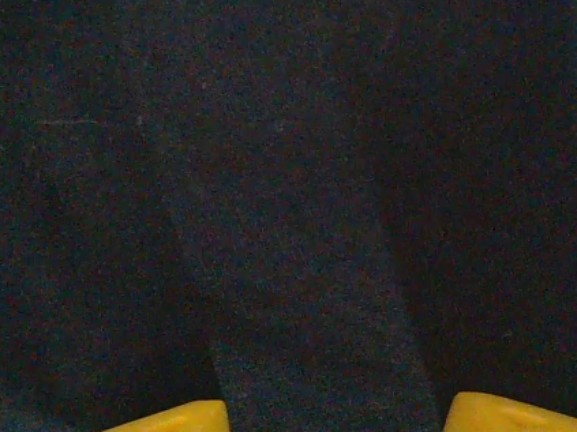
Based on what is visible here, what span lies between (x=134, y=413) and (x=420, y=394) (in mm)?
52

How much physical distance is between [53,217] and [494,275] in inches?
2.98

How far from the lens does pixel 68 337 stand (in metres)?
0.098

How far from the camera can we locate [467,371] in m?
0.088

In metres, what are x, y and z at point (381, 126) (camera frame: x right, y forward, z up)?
(0.015, 0.085, 0.014)

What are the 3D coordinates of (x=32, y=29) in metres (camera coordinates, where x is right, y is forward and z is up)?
(-0.043, 0.093, 0.031)

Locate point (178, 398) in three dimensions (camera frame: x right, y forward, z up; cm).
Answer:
(-2.0, 9.8, -3.3)

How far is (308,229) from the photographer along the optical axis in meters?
0.088

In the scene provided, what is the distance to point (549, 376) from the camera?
85mm

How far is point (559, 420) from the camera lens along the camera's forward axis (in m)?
0.074

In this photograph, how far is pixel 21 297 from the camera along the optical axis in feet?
0.324

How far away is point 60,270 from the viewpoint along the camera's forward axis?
0.318 feet

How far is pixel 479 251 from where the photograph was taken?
0.084m

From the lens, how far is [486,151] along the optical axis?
0.082m

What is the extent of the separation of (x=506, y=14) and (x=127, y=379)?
8.9cm

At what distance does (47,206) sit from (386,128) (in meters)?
0.060

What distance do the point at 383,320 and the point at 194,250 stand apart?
0.034 meters

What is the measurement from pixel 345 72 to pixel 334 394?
55 mm
